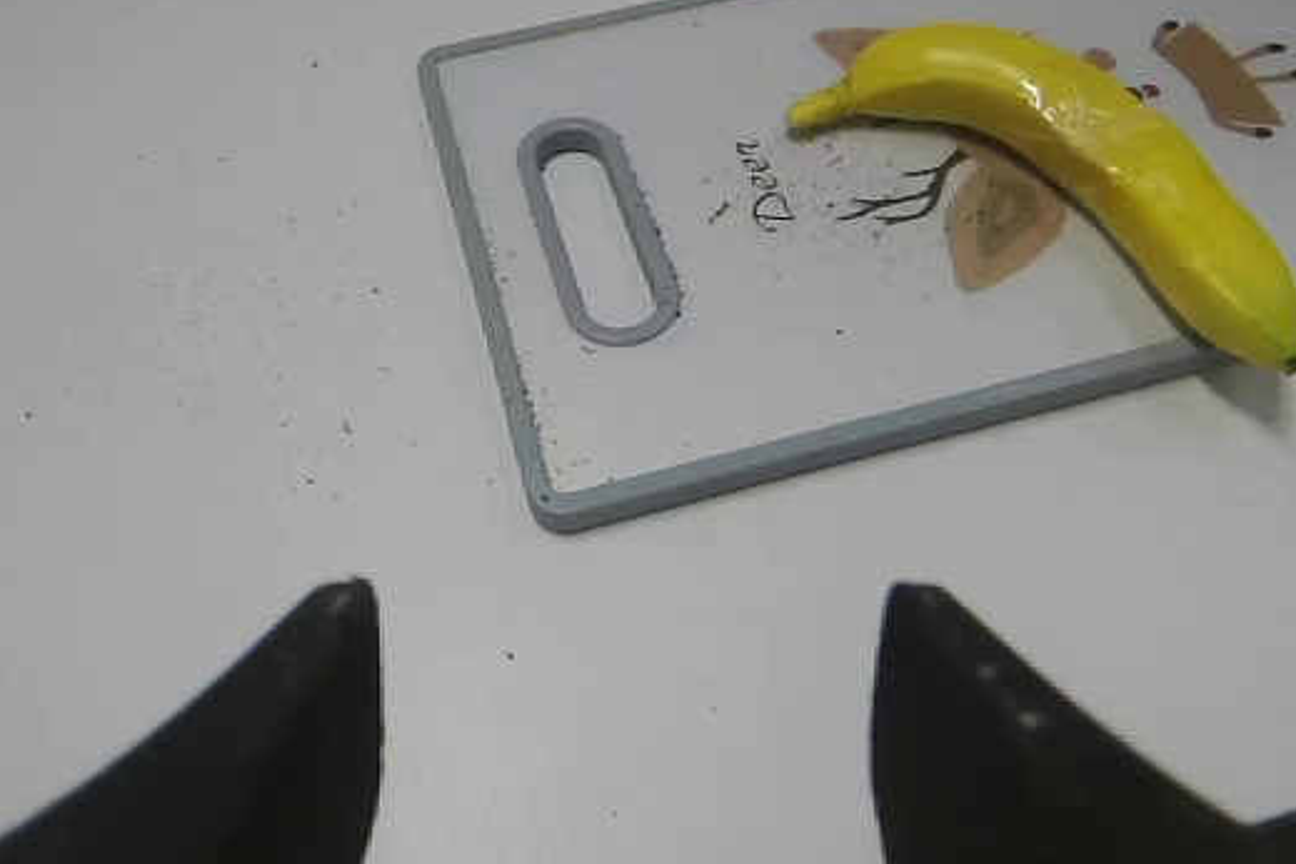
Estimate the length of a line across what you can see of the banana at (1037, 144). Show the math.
Physical size ≈ 16.1 cm
Opposite edges: (859, 53), (1292, 275)
Size in pixels = sqrt((1292 - 859)^2 + (275 - 53)^2) = 487 px
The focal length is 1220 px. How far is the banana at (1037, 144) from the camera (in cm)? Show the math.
Depth = focal length * physical size / size in pixels = 1220 * 16.1 / 487 = 40.3 cm
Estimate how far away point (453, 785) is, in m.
0.325
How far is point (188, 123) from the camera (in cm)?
47.8
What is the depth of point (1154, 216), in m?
0.390
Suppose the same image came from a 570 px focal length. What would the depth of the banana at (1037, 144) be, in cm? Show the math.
Depth = focal length * physical size / size in pixels = 570 * 16.1 / 487 = 18.8 cm
